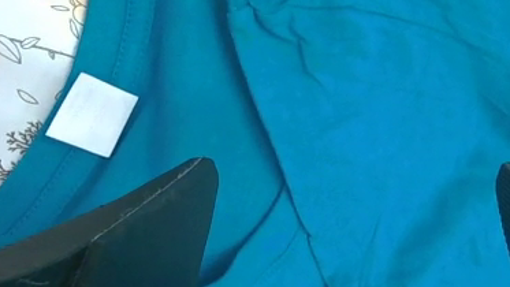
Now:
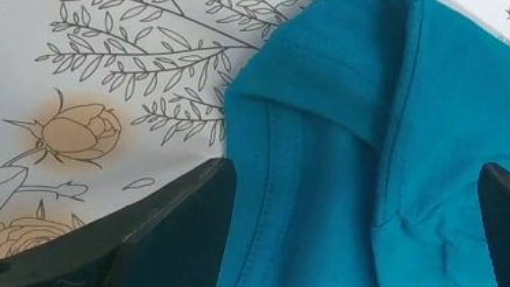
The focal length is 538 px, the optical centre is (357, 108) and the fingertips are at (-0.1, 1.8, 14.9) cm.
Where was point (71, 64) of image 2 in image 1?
out of view
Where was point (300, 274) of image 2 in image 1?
[168, 57]
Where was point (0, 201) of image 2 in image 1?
out of view
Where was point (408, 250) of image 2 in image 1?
[266, 44]
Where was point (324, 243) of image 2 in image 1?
[185, 25]
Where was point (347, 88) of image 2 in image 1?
out of view
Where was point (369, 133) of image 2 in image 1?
out of view
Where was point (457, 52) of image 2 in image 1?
out of view
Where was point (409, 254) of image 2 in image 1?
[268, 49]
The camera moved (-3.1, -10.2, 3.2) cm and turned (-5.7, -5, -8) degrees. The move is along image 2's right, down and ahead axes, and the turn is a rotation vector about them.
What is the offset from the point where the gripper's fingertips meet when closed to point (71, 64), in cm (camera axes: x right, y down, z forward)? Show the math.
Match in image 1: out of view, so can't triangulate
Depth ≈ 13.8 cm
Right of the camera = (x - centre x) × depth / focal length = (71 - 357) × 13.8 / 538 = -7.3 cm
Down from the camera = (y - centre y) × depth / focal length = (64 - 108) × 13.8 / 538 = -1.1 cm
From the fingertips = (right, down, depth) - fingertips = (-7.3, -1.1, 13.8) - (-0.1, 1.8, 14.9) = (-7.2, -2.9, -1.1) cm
Would closing now pinch that exact spot? no
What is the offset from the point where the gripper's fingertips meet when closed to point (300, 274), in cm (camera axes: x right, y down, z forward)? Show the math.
Match in image 1: (168, 57)
Lens distortion: small
With the camera's turn undone = (168, 57) rotated by (5.7, 5, 8) degrees = (229, -18)
Disparity in y = -18 - 274 = -292 px
Pixels from centre = -18 - 108 = -126 px
Depth = (focal length × move down - pixels from centre × move ahead) / disparity = (538 × (-10.2) - (-126) × 3.2) / (-292) = (-5487.6 - (-403.2)) / (-292) = -5084.4 / (-292) = 17.4 cm
Right of the camera = (x - centre x) × depth / focal length = (300 - 357) × 17.4 / 538 = -1.8 cm
Down from the camera = (y - centre y) × depth / focal length = (274 - 108) × 17.4 / 538 = 5.4 cm
From the fingertips = (right, down, depth) - fingertips = (-1.8, 5.4, 17.4) - (-0.1, 1.8, 14.9) = (-1.7, 3.6, 2.5) cm
Would closing now pinch that exact spot? no
